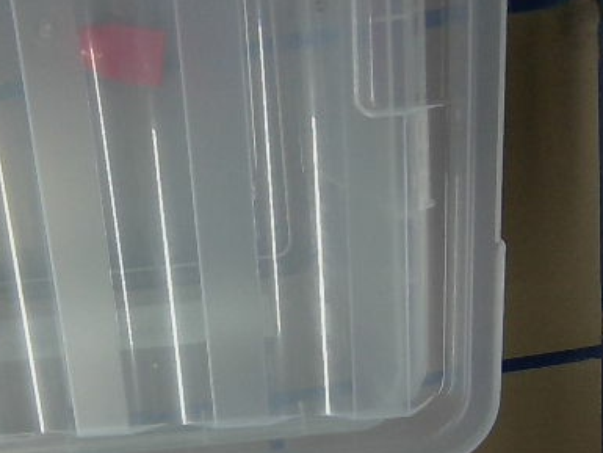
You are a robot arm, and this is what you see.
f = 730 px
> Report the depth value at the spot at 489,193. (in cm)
28.8 cm.
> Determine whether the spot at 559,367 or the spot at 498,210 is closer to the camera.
The spot at 498,210.
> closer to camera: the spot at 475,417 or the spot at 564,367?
The spot at 475,417.
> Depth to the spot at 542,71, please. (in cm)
47.3 cm.
